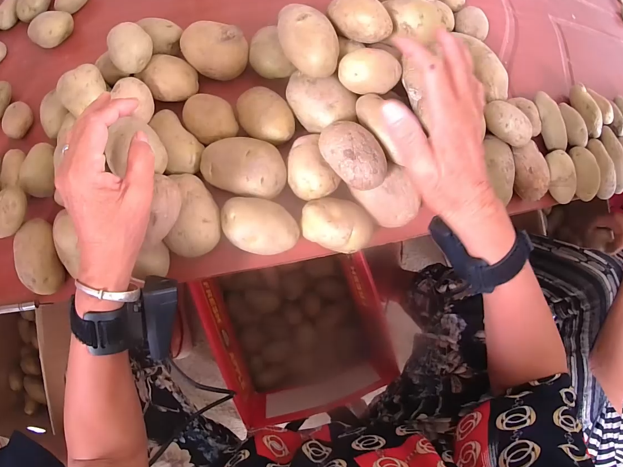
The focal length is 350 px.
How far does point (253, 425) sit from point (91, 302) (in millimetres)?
394

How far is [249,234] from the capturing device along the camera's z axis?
307 mm

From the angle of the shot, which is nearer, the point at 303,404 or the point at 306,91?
the point at 306,91

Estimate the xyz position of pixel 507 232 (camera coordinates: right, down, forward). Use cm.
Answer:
(15.7, -0.1, 24.1)

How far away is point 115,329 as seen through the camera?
0.713ft

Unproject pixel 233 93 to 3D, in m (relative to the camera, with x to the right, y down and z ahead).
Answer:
(-0.084, -0.156, 0.355)

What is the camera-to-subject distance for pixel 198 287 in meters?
0.501

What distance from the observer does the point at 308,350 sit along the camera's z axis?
68.0 centimetres

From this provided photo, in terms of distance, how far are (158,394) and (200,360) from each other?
1.330ft

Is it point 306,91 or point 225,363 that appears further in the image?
point 225,363

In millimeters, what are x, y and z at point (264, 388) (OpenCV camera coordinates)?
(-91, 315, 646)

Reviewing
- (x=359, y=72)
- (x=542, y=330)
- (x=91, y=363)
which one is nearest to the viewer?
(x=91, y=363)

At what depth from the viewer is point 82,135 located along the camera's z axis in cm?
17.6

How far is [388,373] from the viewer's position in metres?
0.523

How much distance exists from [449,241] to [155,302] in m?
0.256

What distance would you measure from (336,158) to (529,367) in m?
0.258

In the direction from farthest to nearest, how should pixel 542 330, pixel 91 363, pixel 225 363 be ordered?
pixel 225 363 → pixel 542 330 → pixel 91 363

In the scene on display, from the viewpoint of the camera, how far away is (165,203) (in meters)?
0.264

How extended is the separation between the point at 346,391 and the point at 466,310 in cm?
26.6

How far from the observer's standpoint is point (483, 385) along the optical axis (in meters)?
0.314

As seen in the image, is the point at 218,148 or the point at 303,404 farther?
the point at 303,404

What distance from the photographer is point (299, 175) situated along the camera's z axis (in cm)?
32.0

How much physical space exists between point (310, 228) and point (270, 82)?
0.557 feet
